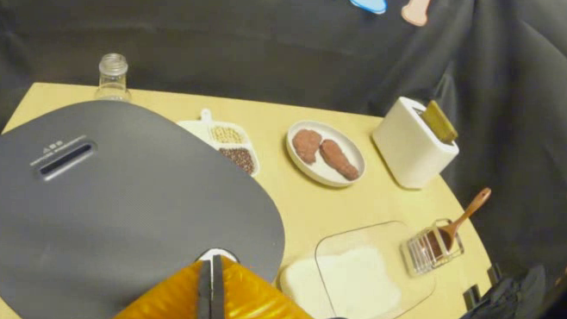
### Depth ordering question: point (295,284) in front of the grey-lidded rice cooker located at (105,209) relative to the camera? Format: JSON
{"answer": false}

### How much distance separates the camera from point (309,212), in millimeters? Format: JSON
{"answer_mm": 522}

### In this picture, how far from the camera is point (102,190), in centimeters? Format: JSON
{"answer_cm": 16.2}

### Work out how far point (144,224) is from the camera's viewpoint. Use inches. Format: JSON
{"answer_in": 6.4}

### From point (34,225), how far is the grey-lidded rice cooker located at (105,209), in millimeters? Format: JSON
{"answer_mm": 54}

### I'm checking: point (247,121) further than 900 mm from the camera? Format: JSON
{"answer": false}

